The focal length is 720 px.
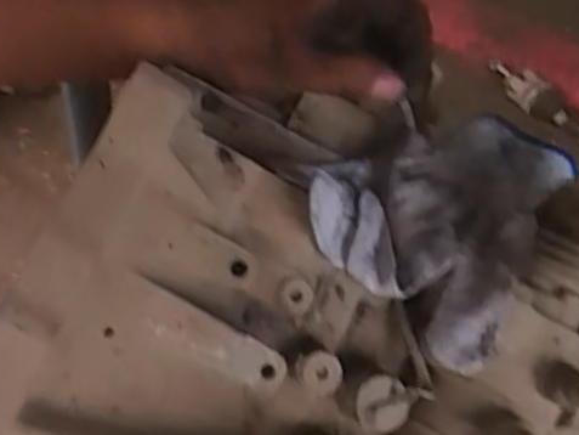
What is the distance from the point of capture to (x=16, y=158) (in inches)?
63.88

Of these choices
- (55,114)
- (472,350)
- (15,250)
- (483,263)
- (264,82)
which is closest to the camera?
(472,350)

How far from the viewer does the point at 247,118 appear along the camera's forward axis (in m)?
0.399

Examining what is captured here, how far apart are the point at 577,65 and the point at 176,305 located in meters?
1.968

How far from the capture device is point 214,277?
1.063 ft

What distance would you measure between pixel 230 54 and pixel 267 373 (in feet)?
0.579

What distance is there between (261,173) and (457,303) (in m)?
0.109

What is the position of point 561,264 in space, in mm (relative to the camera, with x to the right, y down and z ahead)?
(131, 22, 352)

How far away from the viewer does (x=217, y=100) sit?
392 millimetres

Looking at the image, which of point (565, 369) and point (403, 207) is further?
point (403, 207)

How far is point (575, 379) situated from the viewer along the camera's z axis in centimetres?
32.1

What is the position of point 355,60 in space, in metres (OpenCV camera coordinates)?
(0.034, -0.081, 0.370)

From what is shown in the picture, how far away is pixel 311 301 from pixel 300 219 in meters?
0.044

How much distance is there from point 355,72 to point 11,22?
0.194 metres

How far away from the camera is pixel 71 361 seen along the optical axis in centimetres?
29.2

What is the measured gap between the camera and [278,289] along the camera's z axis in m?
0.353

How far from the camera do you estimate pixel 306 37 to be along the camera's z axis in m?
0.385

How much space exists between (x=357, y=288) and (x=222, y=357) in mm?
86

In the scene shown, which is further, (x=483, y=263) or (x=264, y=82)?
(x=264, y=82)

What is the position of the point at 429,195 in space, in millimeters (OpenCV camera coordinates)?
(72, -12, 376)

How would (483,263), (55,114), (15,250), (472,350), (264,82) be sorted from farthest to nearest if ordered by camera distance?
1. (55,114)
2. (15,250)
3. (264,82)
4. (483,263)
5. (472,350)

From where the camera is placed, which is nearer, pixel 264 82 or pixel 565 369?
pixel 565 369

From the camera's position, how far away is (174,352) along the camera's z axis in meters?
0.307
